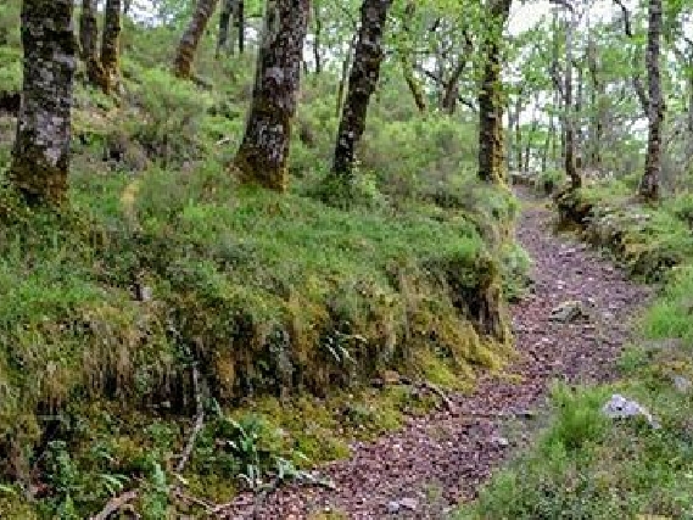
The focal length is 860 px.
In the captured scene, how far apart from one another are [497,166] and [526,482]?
11.3 metres

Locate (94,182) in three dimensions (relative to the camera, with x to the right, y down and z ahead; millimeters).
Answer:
(-2291, -708, 7811)

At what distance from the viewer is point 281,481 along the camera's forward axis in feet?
19.5

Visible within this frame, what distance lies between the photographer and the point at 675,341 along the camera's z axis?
9456 millimetres

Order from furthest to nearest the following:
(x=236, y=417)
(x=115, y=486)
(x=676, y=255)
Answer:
1. (x=676, y=255)
2. (x=236, y=417)
3. (x=115, y=486)

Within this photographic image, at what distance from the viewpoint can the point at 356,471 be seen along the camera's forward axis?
640 centimetres

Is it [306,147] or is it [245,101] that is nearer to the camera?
[306,147]

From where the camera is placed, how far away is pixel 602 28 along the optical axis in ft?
92.6

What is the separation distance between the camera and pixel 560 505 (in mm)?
5064

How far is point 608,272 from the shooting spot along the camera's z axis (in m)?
16.0

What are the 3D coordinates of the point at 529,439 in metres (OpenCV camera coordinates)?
(1.51, 1.48, 7.06)

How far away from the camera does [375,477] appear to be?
6.36 meters

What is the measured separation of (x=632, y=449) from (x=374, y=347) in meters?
2.56

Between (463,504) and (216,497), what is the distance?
1.67 m

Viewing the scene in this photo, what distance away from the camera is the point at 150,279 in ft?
20.9

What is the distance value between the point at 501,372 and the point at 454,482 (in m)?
3.12

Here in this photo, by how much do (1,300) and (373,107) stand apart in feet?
48.0

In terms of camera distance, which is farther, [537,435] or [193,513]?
[537,435]

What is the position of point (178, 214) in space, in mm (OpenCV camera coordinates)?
(-1467, -393, 7496)

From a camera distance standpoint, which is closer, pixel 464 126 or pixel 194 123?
pixel 194 123

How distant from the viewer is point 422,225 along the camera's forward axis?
10.2 m

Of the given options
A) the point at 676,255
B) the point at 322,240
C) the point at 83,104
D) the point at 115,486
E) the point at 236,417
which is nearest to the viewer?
the point at 115,486

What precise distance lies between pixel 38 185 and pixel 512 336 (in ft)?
20.6
